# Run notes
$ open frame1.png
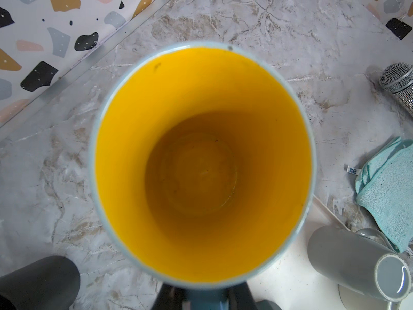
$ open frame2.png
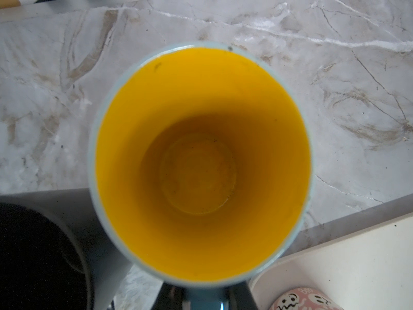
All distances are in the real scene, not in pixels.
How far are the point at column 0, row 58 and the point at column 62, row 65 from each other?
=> 5.6 cm
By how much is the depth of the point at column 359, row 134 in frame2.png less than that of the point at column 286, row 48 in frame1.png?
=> 18.1 cm
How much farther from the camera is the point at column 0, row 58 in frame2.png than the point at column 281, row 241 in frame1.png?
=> 11.1 cm
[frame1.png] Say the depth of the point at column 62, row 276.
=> 23.1 cm
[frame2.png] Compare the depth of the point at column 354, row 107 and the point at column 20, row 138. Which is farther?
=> the point at column 354, row 107
